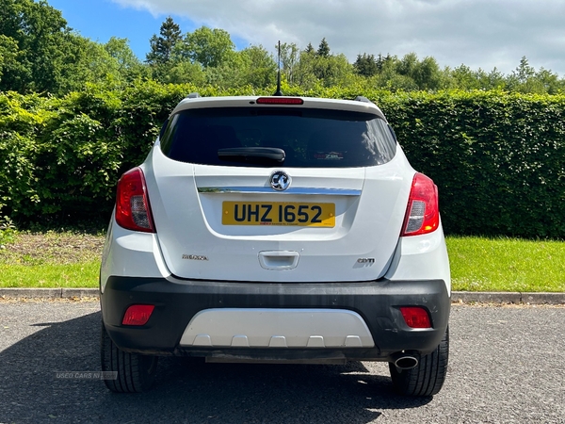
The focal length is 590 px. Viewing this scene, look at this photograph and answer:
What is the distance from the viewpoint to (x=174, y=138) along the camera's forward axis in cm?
342

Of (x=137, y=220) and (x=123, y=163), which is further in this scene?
(x=123, y=163)

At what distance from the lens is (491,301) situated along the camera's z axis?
23.6 ft

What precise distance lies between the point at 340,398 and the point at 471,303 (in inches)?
153

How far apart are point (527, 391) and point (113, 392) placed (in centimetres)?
275

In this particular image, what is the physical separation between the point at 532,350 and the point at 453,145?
718 centimetres

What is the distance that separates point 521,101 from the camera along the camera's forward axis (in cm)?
1176

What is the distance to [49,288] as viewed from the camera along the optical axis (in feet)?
23.1

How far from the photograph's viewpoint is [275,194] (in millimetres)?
3100

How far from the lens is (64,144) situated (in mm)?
10945

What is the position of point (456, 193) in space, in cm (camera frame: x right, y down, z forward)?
(346, -37, 1171)

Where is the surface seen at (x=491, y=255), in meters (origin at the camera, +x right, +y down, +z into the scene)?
(3.41, 0.72, 9.62)

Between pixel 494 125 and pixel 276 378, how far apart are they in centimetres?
908

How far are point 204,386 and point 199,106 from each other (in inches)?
73.1

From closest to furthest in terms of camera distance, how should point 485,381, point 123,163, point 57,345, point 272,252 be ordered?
point 272,252 < point 485,381 < point 57,345 < point 123,163

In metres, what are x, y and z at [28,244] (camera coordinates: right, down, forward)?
(-4.23, 0.54, 9.81)

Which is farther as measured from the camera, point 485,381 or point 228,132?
point 485,381

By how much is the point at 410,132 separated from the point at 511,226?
2806mm

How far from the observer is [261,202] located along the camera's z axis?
310cm

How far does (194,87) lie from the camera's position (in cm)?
1185

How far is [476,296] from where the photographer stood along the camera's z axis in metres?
7.20

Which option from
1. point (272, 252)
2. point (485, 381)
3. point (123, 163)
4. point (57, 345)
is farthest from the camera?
point (123, 163)

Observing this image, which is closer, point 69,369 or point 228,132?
point 228,132
